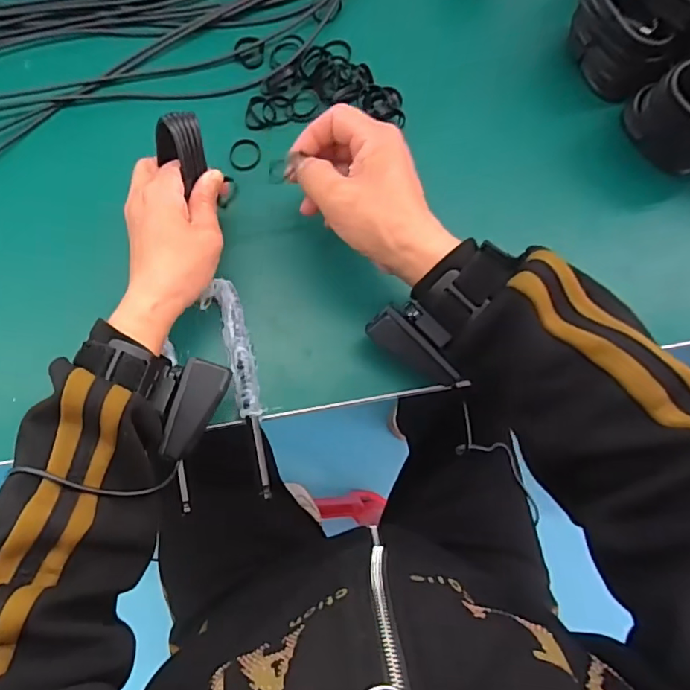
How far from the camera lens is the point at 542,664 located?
0.228 meters

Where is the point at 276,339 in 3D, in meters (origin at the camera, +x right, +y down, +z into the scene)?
(-0.060, -0.003, 0.432)

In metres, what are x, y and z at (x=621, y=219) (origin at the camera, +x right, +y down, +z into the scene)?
(0.221, -0.099, 0.510)

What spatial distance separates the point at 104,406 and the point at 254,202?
235 mm

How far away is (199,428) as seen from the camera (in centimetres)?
33.5

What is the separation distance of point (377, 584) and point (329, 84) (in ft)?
1.285

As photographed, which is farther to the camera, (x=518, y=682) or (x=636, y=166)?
(x=636, y=166)

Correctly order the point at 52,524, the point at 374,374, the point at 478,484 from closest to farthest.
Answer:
the point at 52,524 → the point at 374,374 → the point at 478,484

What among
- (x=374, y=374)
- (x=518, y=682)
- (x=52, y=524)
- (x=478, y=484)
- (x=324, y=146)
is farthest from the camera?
(x=478, y=484)

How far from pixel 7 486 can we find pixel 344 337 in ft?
0.868

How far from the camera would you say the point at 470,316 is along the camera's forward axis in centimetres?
34.5

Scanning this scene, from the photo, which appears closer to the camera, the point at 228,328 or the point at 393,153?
the point at 393,153

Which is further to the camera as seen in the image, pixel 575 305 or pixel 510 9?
pixel 510 9

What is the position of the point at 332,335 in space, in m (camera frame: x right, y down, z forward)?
(-0.015, -0.005, 0.428)

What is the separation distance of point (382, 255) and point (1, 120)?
35.2cm

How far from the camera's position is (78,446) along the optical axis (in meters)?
0.282

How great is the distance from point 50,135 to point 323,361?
307 mm

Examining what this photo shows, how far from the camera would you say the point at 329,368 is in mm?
424

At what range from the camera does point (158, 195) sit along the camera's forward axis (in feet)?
1.106

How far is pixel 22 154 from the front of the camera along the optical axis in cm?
42.2

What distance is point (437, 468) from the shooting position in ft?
2.120

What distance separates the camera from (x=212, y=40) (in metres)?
0.463

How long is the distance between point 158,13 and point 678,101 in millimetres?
407
